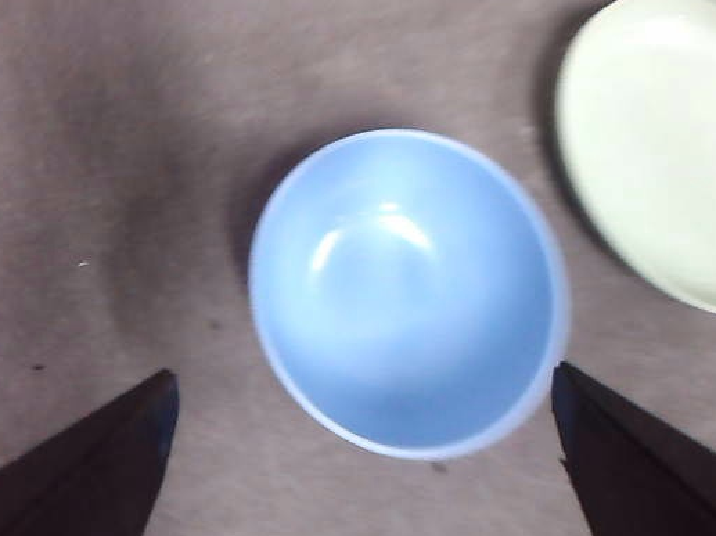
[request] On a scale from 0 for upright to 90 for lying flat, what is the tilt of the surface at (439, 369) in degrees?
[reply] 52 degrees
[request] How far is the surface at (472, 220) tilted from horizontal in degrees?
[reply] 59 degrees
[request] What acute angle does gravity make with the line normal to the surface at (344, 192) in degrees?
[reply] 56 degrees
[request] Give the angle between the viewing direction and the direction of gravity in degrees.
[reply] 18 degrees
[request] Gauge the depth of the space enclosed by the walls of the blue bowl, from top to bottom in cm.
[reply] 4.7cm
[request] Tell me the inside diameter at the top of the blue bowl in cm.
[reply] 13.0cm
